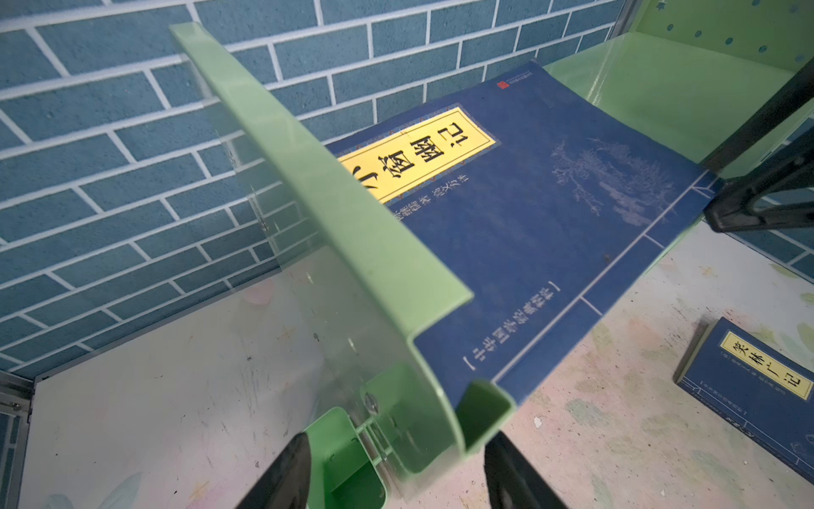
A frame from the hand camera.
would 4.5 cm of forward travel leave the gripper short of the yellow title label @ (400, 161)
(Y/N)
Y
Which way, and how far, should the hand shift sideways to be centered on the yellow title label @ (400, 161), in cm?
0.4 cm right, roughly.
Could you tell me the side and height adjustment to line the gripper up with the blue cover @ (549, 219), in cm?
The move is 6.9 cm right and 5.3 cm up.
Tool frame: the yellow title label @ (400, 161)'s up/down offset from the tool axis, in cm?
Should be 7.2 cm up.
